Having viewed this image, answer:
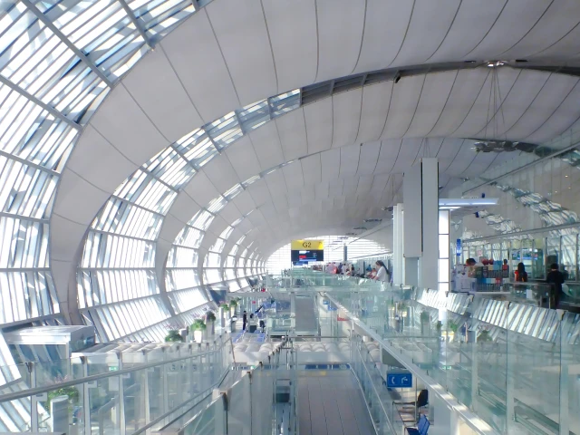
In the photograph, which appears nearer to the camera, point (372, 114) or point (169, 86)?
point (169, 86)

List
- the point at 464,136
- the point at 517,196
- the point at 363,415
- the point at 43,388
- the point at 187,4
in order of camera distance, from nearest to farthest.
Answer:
the point at 43,388 < the point at 187,4 < the point at 363,415 < the point at 517,196 < the point at 464,136

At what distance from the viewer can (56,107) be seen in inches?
828

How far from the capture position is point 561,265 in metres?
26.3

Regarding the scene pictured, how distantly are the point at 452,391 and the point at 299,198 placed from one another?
2246 inches

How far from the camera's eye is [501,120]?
37.6 meters

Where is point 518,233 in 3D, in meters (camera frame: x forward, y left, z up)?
(32.75, -11.03, -0.76)

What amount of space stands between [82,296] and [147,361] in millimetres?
22839

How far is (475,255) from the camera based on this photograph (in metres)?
44.5

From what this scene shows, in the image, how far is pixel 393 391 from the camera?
17.2m

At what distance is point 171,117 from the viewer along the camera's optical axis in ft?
82.8

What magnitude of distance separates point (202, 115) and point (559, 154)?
47.8 ft

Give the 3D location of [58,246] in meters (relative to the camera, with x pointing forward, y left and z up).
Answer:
(26.86, 9.10, -1.12)

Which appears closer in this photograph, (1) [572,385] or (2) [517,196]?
(1) [572,385]

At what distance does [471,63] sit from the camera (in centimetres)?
3043

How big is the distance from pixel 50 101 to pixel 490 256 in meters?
27.7

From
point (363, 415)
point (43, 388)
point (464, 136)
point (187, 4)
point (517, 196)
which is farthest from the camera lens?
point (464, 136)

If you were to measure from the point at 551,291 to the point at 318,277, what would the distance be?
1786cm

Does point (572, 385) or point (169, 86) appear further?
point (169, 86)

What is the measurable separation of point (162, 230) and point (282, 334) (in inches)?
448

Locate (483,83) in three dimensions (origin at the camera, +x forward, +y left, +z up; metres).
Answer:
(33.17, -9.44, 6.52)

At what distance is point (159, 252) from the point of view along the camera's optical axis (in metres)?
43.9

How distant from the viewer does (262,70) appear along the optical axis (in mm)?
23681
